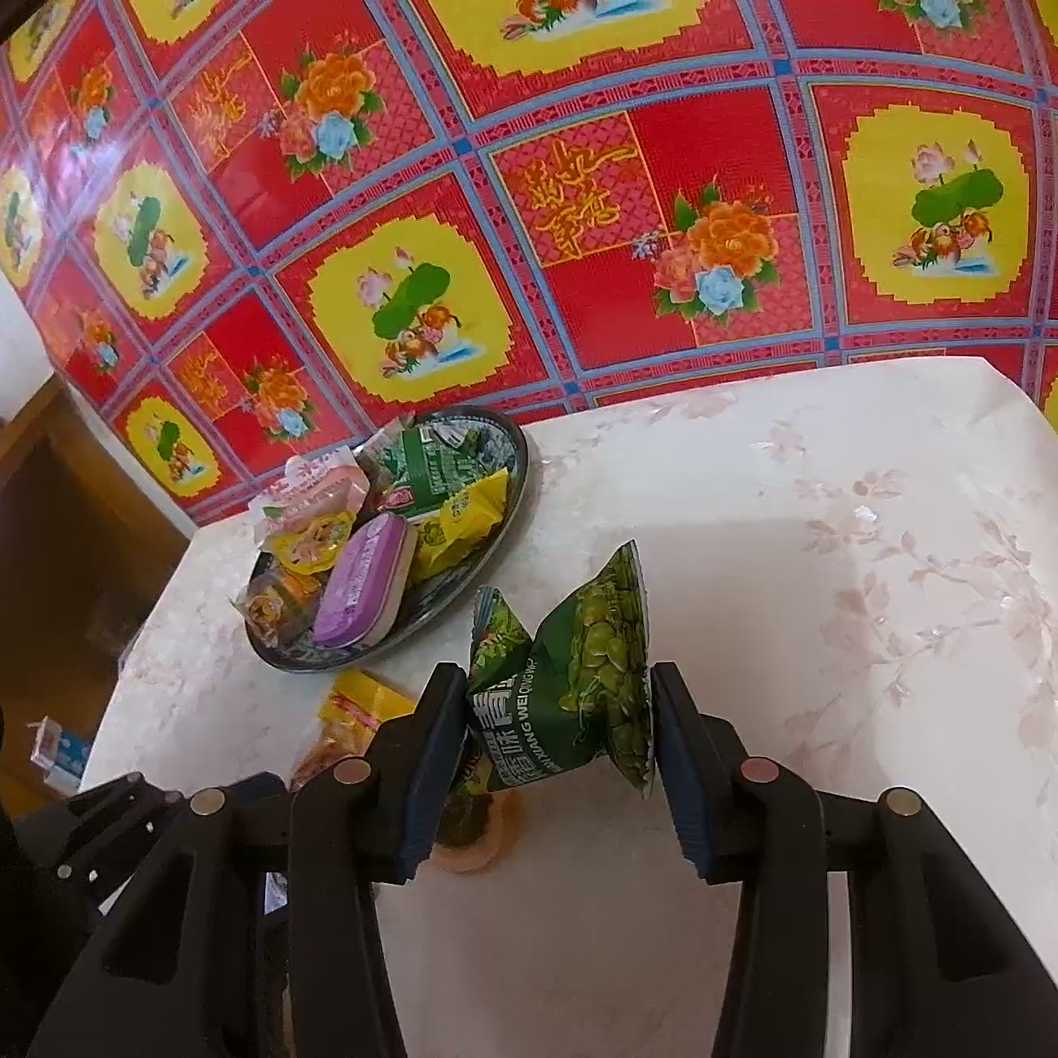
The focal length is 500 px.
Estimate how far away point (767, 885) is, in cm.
5.1
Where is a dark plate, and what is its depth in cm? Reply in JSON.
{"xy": [501, 446], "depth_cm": 25.0}
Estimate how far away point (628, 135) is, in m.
0.161
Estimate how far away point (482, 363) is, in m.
0.268
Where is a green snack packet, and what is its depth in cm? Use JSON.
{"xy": [560, 699], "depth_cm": 10.2}
